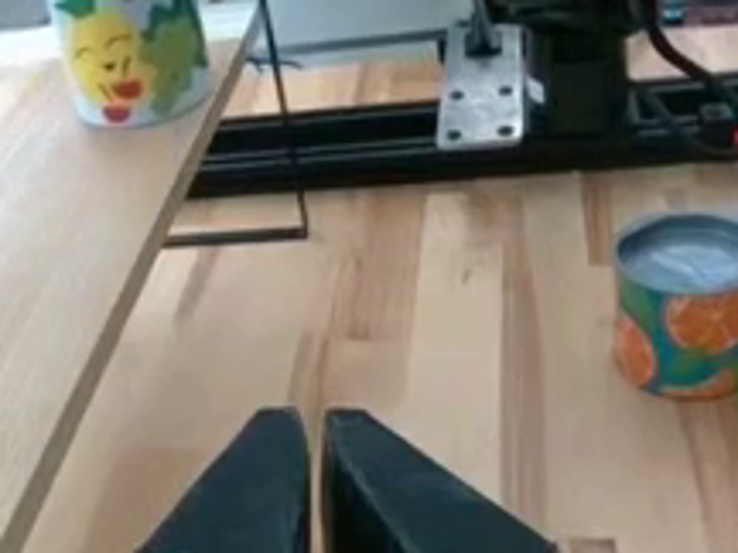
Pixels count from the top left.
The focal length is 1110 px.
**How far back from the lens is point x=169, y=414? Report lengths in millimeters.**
536

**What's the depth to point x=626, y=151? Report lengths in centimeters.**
66.5

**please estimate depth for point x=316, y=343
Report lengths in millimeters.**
568

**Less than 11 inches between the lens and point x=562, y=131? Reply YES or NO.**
NO

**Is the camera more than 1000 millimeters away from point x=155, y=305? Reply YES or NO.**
NO

